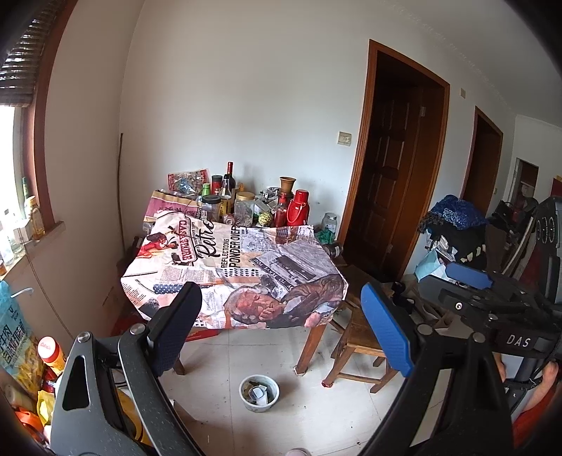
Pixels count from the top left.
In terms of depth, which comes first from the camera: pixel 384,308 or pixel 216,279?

pixel 384,308

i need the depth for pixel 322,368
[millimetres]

around 1070mm

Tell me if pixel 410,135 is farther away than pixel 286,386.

yep

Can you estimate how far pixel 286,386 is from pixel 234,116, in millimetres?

around 1528mm

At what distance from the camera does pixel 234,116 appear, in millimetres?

around 1092mm

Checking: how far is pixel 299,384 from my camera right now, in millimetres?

around 959mm

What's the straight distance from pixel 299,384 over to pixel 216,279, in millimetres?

around 829mm

